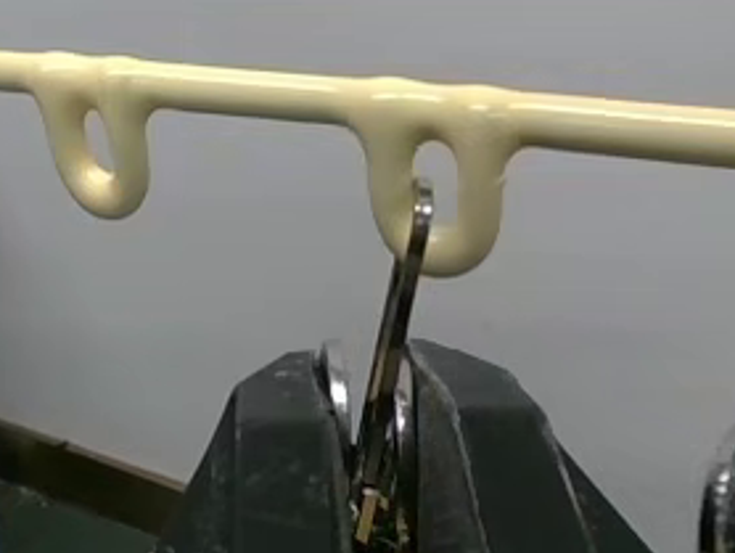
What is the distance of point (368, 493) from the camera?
9.1 cm

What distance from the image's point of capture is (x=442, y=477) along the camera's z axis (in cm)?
8.1

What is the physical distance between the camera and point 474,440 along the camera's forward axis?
81 millimetres

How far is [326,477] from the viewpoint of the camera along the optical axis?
3.01 inches

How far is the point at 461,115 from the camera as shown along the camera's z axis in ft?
0.34

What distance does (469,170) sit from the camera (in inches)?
4.15

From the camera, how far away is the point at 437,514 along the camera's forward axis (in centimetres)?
7.9

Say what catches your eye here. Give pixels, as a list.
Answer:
- silver clip (392, 332)
